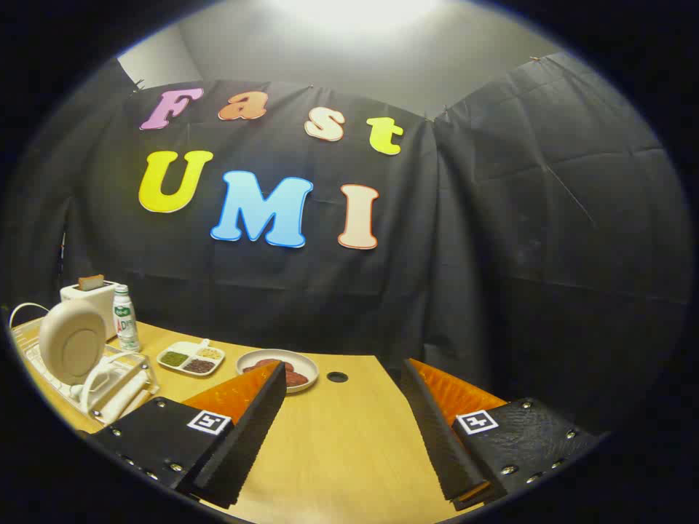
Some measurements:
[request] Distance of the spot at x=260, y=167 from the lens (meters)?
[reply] ~0.816m
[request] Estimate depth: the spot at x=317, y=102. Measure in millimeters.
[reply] ~909mm
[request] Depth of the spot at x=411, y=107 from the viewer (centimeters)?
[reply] ~107.9cm
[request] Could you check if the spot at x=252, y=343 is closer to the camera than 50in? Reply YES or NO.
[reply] YES
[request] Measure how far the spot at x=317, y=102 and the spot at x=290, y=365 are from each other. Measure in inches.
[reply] ~49.1in
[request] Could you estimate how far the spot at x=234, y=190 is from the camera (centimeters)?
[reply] ~78.2cm
